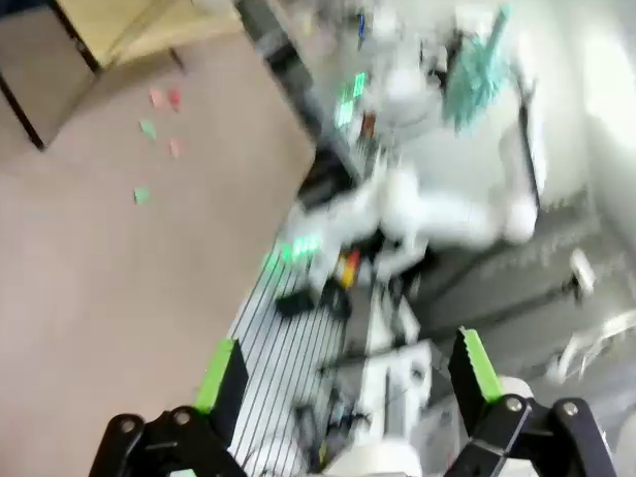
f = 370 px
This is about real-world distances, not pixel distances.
> What is the direct line distance between pixel (184, 94) and pixel (387, 465)?
70.0cm.
> Which is nearest the camera out of pixel (628, 308) and pixel (357, 411)?
Pixel (357, 411).
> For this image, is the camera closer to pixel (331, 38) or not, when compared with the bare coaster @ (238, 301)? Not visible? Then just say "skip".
skip
> Can the camera see the scraps right now?
Yes.
